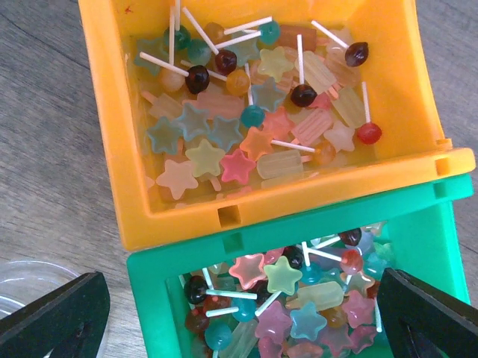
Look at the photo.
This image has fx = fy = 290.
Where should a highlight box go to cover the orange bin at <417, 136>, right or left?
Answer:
right
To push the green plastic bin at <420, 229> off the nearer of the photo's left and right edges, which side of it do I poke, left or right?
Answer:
left
